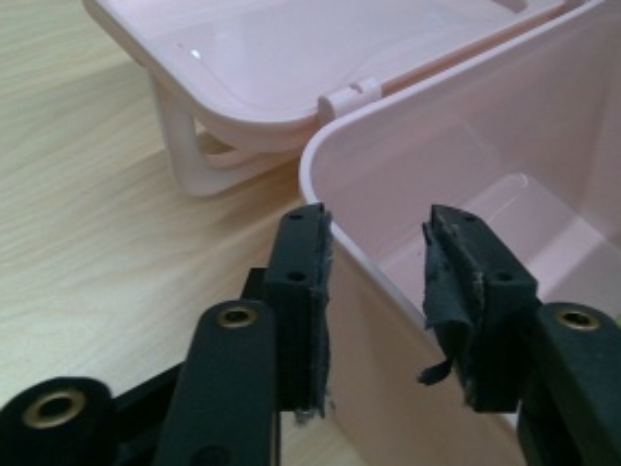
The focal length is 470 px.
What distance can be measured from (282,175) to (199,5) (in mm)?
104

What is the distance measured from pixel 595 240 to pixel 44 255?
12.39 inches

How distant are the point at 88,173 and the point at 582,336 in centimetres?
27.0

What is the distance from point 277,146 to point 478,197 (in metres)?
0.170

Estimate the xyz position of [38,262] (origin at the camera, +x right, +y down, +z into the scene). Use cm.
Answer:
(-13.5, 1.4, 24.1)

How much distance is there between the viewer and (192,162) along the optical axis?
232 millimetres

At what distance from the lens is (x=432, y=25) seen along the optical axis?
0.236 metres

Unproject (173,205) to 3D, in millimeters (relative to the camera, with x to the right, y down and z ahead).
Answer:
(-77, -15, 269)

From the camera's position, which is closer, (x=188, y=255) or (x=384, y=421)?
(x=384, y=421)

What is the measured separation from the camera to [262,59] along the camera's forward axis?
8.11 inches

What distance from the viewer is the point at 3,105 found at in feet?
0.969

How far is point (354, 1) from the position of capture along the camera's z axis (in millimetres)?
247

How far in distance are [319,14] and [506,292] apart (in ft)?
0.665

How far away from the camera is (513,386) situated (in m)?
0.077

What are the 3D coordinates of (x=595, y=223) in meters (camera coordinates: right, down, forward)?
(0.180, -0.006, 0.287)

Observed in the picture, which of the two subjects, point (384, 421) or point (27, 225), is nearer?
point (384, 421)

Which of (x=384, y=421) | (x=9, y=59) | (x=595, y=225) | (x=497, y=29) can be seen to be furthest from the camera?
(x=9, y=59)

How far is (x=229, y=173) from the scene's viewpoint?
10.00 inches

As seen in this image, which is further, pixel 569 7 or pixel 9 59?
pixel 9 59

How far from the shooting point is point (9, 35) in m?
0.331

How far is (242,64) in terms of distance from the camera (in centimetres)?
20.2

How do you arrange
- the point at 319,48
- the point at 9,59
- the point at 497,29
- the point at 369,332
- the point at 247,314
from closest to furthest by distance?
the point at 247,314, the point at 369,332, the point at 497,29, the point at 319,48, the point at 9,59

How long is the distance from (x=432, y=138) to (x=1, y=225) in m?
0.220
